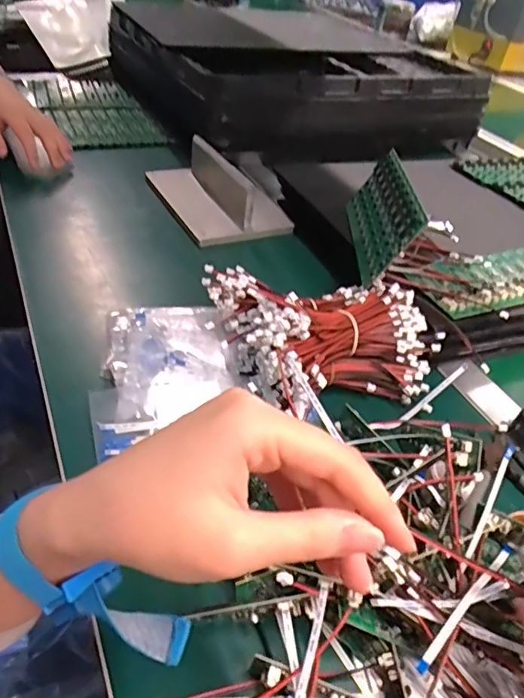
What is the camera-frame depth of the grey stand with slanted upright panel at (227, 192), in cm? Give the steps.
Edge pixels: (193, 136), (276, 236)
Actual size parallel to the image plane ≈ 17.5 cm
Apparent size = √((276 - 193)² + (236 - 136)²) = 130 px
Focal length ≈ 530 px
Depth = focal length · actual size / apparent size = 530 · 17.5 / 130 = 71.3 cm
